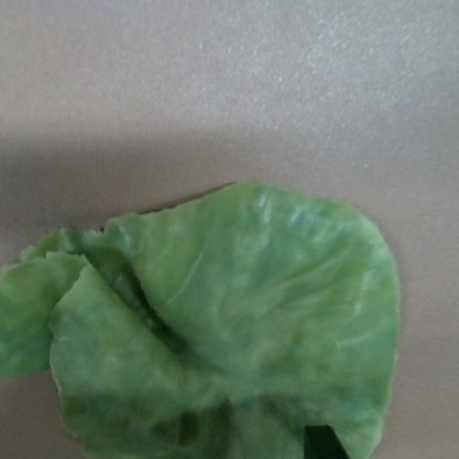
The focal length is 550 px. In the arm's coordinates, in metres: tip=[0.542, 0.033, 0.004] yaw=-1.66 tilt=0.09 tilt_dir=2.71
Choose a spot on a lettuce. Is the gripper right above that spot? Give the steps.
Lettuce: pixel (213, 325)
Spot straight below the gripper: (145, 432)
Offset right in the image ≈ 0.021 m
Offset up in the image ≈ 0.033 m
Image right, in the arm's axes = (cos(yaw), sin(yaw)) = (cos(-1.66), sin(-1.66)) = (-0.089, -0.996)
Image up, in the arm's axes = (-sin(yaw), cos(yaw)) = (0.996, -0.089)
Move = offset right · image right + offset up · image up = 0.021 · (-0.089, -0.996) + 0.033 · (0.996, -0.089) = (0.031, -0.024) m
New position = tip + move = (0.542, 0.033) + (0.031, -0.024) = (0.573, 0.009) m
Distance to move = √(0.031² + (-0.024)²) = 0.039 m
Lined up (within 0.02 m)? 0.039 ≥ 0.02, so no
